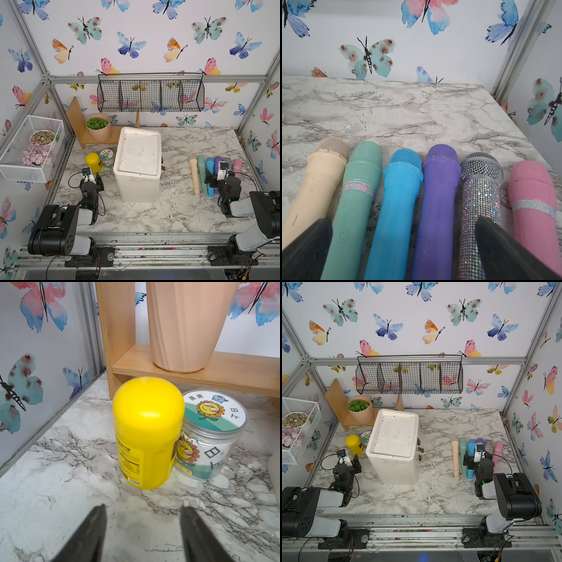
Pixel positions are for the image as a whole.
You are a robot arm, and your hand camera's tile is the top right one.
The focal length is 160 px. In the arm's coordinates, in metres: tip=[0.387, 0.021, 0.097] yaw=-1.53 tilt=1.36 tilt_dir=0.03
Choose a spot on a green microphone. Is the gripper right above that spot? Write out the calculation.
Green microphone: pixel (360, 194)
Going straight down, the gripper lands at: (395, 259)
Offset right in the picture ~ -0.038 m
Offset up in the picture ~ 0.053 m
Picture right, in the arm's axes = (cos(yaw), sin(yaw)) = (cos(-1.53), sin(-1.53)) = (0.041, -0.999)
Picture up, in the arm's axes = (-sin(yaw), cos(yaw)) = (0.999, 0.041)
Move = offset right * picture right + offset up * picture up = -0.038 * (0.041, -0.999) + 0.053 * (0.999, 0.041) = (0.051, 0.040) m
Target = tip + move = (0.387, 0.021) + (0.051, 0.040) = (0.438, 0.061) m
Length of the move = sqrt(0.051**2 + 0.040**2) = 0.065 m
Lined up (within 0.02 m)? 0.065 >= 0.02, so no
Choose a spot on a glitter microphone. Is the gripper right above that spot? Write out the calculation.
Glitter microphone: pixel (479, 194)
Going straight down, the gripper lands at: (395, 259)
Offset right in the picture ~ 0.088 m
Offset up in the picture ~ 0.056 m
Picture right, in the arm's axes = (cos(yaw), sin(yaw)) = (cos(-1.53), sin(-1.53)) = (0.041, -0.999)
Picture up, in the arm's axes = (-sin(yaw), cos(yaw)) = (0.999, 0.041)
Move = offset right * picture right + offset up * picture up = 0.088 * (0.041, -0.999) + 0.056 * (0.999, 0.041) = (0.060, -0.086) m
Target = tip + move = (0.387, 0.021) + (0.060, -0.086) = (0.447, -0.065) m
Length of the move = sqrt(0.060**2 + (-0.086)**2) = 0.105 m
Lined up (within 0.02 m)? 0.105 >= 0.02, so no
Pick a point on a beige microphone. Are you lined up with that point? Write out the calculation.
Beige microphone: pixel (319, 179)
Going straight down, the gripper lands at: (395, 259)
Offset right in the picture ~ -0.085 m
Offset up in the picture ~ 0.065 m
Picture right, in the arm's axes = (cos(yaw), sin(yaw)) = (cos(-1.53), sin(-1.53)) = (0.041, -0.999)
Picture up, in the arm's axes = (-sin(yaw), cos(yaw)) = (0.999, 0.041)
Move = offset right * picture right + offset up * picture up = -0.085 * (0.041, -0.999) + 0.065 * (0.999, 0.041) = (0.061, 0.088) m
Target = tip + move = (0.387, 0.021) + (0.061, 0.088) = (0.448, 0.109) m
Length of the move = sqrt(0.061**2 + 0.088**2) = 0.107 m
Lined up (within 0.02 m)? 0.107 >= 0.02, so no
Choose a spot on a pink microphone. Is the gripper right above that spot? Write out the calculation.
Pink microphone: pixel (530, 194)
Going straight down, the gripper lands at: (395, 259)
Offset right in the picture ~ 0.148 m
Offset up in the picture ~ 0.059 m
Picture right, in the arm's axes = (cos(yaw), sin(yaw)) = (cos(-1.53), sin(-1.53)) = (0.041, -0.999)
Picture up, in the arm's axes = (-sin(yaw), cos(yaw)) = (0.999, 0.041)
Move = offset right * picture right + offset up * picture up = 0.148 * (0.041, -0.999) + 0.059 * (0.999, 0.041) = (0.065, -0.145) m
Target = tip + move = (0.387, 0.021) + (0.065, -0.145) = (0.452, -0.124) m
Length of the move = sqrt(0.065**2 + (-0.145)**2) = 0.159 m
Lined up (within 0.02 m)? 0.159 >= 0.02, so no
